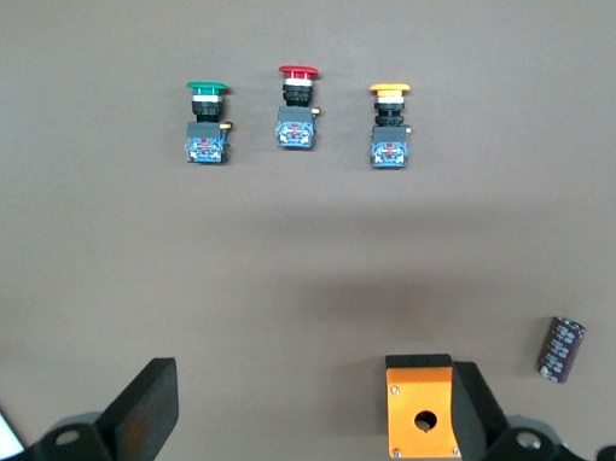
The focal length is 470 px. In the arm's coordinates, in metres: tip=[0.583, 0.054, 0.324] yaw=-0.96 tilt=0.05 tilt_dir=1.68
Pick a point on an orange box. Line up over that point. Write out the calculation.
Orange box: at (420, 407)
Going straight down, the gripper lands at: (349, 231)
Offset right in the image ≈ 0.068 m
Offset up in the image ≈ -0.162 m
Image right, in the arm's axes = (cos(yaw), sin(yaw)) = (cos(-0.96), sin(-0.96)) = (0.574, -0.819)
Image up, in the arm's axes = (-sin(yaw), cos(yaw)) = (0.819, 0.574)
Move = offset right × image right + offset up × image up = 0.068 × (0.574, -0.819) + (-0.162) × (0.819, 0.574) = (-0.094, -0.149) m
Goal = tip + move = (0.583, 0.054) + (-0.094, -0.149) = (0.489, -0.095) m
Distance to move = √((-0.094)² + (-0.149)²) = 0.176 m
Lined up to begin with (within 0.02 m)? 0.176 ≥ 0.02, so no
